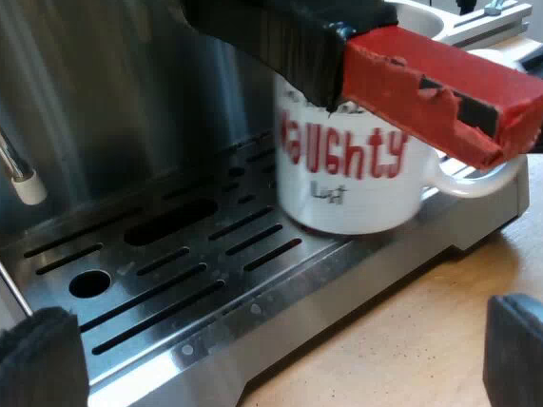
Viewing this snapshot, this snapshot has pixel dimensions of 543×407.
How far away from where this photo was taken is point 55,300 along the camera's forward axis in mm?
268

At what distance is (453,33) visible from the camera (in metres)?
0.599

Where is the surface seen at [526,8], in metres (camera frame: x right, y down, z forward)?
(0.286, -0.219, 0.660)

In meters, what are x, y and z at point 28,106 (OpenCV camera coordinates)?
(-0.116, -0.046, 0.278)

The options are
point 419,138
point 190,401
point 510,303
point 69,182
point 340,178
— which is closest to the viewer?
point 510,303

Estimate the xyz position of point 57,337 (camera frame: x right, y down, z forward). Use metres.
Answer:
(-0.041, 0.026, 0.110)

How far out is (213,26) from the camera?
18.8cm

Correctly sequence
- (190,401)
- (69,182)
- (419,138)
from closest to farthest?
(419,138), (190,401), (69,182)

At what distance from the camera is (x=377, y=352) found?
1.011 ft

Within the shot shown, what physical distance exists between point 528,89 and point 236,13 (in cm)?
8.8

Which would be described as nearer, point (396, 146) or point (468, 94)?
point (468, 94)

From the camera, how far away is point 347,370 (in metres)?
0.299

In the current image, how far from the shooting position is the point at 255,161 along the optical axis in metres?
0.366

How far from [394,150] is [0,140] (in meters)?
0.182

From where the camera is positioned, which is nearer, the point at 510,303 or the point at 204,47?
the point at 510,303

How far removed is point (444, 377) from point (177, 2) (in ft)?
0.721

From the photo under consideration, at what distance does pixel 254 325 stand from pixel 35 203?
0.132 meters

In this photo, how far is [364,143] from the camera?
26.0 cm

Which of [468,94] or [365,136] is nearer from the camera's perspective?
[468,94]

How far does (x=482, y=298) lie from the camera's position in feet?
1.114

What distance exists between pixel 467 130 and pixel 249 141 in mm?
267

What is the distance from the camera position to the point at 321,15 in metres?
0.152

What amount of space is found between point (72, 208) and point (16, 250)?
3.7 cm
